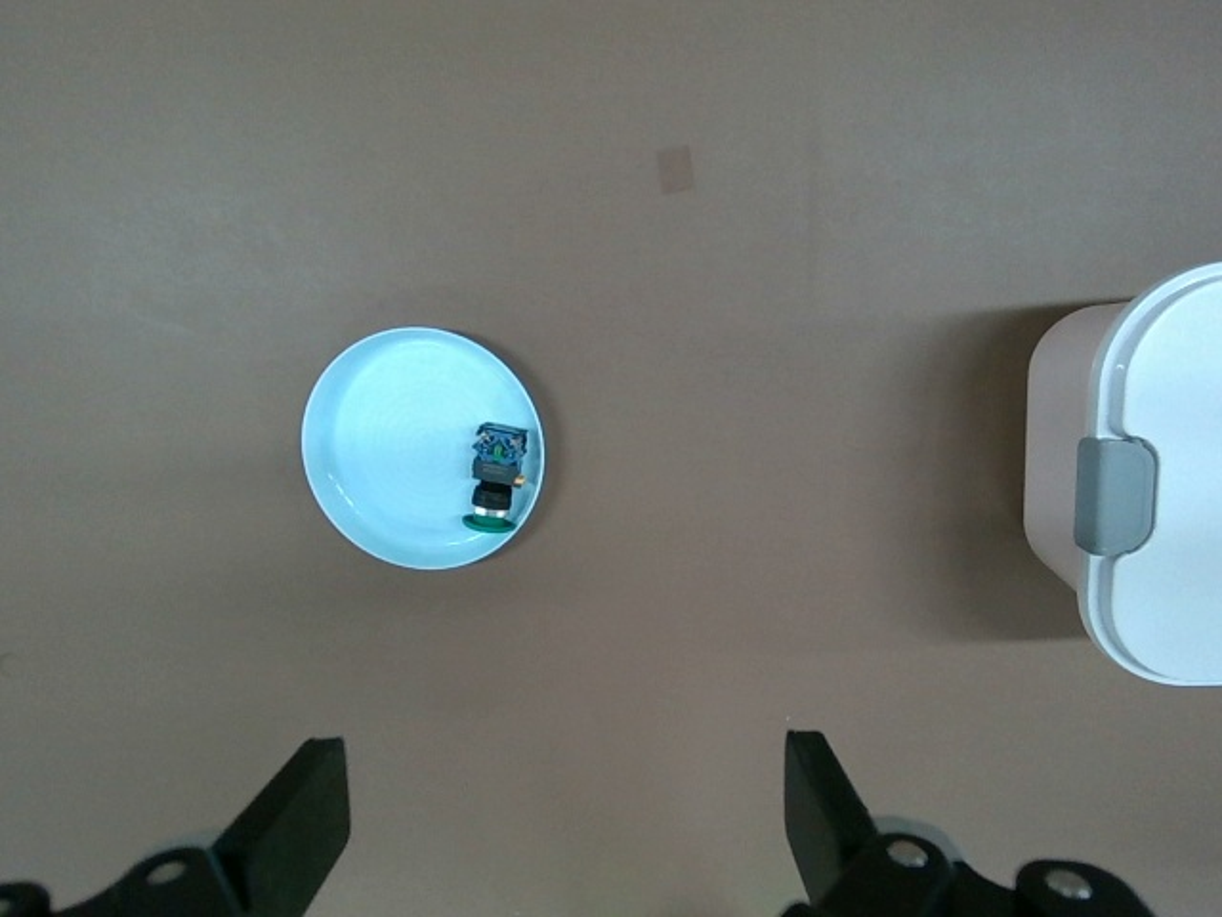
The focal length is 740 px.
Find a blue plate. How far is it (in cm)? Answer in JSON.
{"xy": [396, 411], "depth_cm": 56.2}
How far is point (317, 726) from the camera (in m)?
0.62
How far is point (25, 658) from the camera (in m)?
0.63
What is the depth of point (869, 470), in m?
0.55
